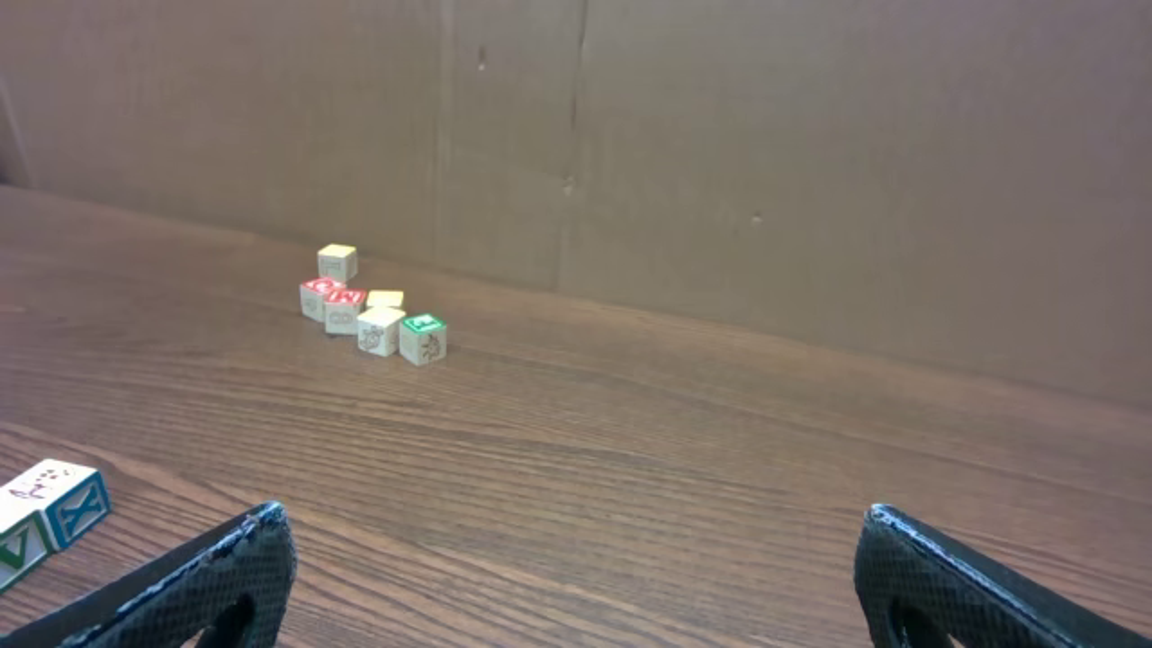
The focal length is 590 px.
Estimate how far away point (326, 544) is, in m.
0.31
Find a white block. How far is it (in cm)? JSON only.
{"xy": [378, 323], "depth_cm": 48.3}
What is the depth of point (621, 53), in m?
0.54
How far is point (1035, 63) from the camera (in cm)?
46.4
